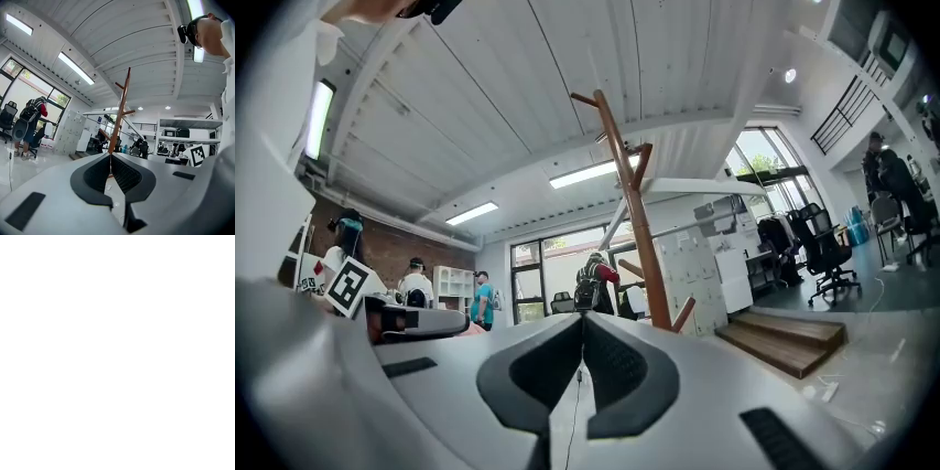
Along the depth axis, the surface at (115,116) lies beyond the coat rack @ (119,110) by 6.04 m.
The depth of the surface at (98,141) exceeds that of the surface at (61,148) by 2.00 m.
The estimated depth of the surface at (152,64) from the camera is 1.33 m.
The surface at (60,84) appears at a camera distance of 2.21 m.
